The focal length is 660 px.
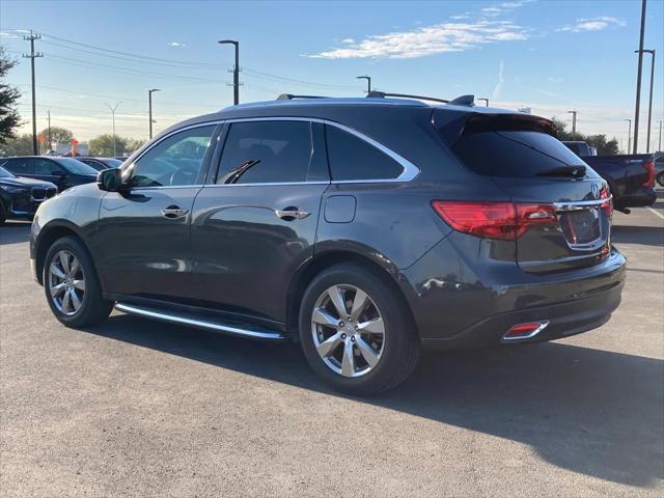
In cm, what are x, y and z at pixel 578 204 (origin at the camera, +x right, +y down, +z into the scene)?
(146, -26, 392)

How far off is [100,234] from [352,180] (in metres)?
2.43

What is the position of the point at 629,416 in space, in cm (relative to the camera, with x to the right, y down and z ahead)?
(174, 98, 388)

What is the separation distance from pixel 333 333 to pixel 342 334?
0.12 metres

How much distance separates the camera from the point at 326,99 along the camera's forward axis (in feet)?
15.0

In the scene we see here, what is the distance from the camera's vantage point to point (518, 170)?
3.82 meters

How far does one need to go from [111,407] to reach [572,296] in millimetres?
2779

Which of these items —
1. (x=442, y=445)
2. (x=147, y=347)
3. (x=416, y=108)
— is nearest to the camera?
(x=442, y=445)

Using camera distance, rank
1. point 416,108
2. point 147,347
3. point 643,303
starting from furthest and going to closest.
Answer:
point 643,303 > point 147,347 > point 416,108

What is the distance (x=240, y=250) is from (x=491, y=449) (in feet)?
6.80

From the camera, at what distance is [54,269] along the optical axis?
5840 millimetres

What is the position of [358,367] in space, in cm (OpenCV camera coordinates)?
(16, 74, 412)

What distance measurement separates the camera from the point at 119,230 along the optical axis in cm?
527

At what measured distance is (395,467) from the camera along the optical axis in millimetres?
3215

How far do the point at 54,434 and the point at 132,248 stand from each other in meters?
1.90

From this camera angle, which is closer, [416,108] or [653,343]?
[416,108]

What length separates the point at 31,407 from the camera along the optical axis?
396 cm

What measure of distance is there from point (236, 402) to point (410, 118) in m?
2.02

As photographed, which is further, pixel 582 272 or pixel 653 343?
pixel 653 343

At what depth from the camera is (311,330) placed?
4234 mm

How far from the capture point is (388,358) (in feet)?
12.8

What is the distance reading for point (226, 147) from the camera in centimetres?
484

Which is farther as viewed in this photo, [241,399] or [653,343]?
[653,343]
